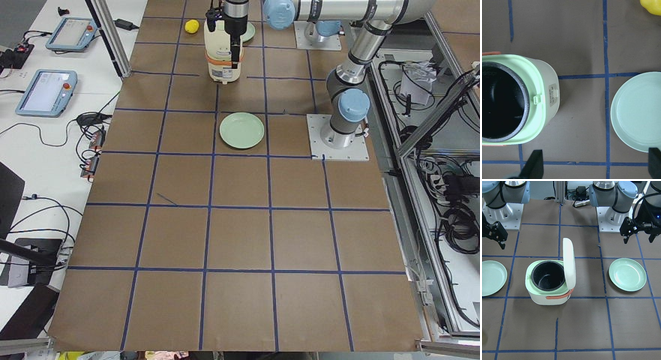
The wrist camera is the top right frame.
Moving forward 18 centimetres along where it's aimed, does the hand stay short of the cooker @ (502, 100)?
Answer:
yes
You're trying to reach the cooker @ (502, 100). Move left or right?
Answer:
left
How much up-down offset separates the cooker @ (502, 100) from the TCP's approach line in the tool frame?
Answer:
0.9 centimetres up
